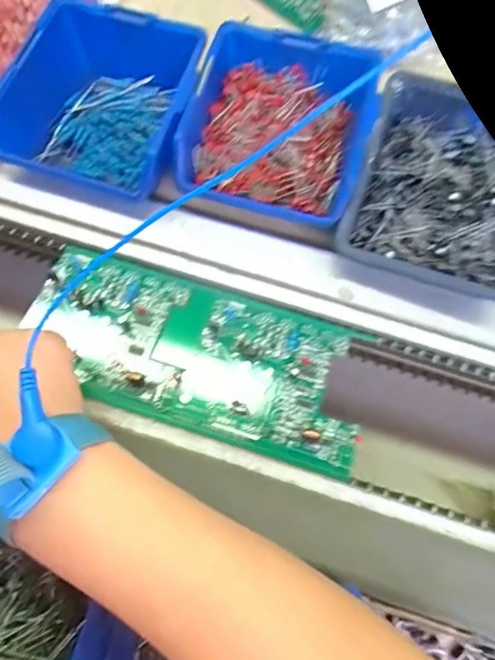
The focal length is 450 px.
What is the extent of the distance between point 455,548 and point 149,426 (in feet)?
0.59

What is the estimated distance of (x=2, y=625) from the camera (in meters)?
0.24

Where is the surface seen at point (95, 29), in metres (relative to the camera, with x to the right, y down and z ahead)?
(-0.108, -0.214, 0.323)

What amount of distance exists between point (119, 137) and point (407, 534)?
335 mm

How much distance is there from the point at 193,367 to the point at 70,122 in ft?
0.72

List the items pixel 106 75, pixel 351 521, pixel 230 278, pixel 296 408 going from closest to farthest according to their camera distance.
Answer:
pixel 351 521, pixel 296 408, pixel 230 278, pixel 106 75

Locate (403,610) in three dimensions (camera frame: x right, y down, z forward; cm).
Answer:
(7.9, 14.3, 23.1)

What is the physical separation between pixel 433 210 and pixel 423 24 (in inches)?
7.37

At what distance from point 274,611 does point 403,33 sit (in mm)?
429

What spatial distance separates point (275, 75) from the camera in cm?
33.5

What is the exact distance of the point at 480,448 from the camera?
392mm

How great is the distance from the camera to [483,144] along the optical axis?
0.32 meters

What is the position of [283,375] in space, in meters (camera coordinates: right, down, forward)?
(0.023, 0.029, 0.288)

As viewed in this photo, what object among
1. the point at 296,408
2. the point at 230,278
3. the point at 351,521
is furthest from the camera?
the point at 230,278

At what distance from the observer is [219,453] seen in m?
0.26

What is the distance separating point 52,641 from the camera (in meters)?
0.24

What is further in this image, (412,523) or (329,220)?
(329,220)

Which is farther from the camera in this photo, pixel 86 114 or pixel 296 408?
pixel 86 114

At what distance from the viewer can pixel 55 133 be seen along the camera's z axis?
1.126 ft

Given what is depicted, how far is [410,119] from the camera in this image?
32.5 cm

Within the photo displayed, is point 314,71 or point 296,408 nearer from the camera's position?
point 296,408

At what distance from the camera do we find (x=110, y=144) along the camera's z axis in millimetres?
350

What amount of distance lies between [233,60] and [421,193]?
0.542 ft
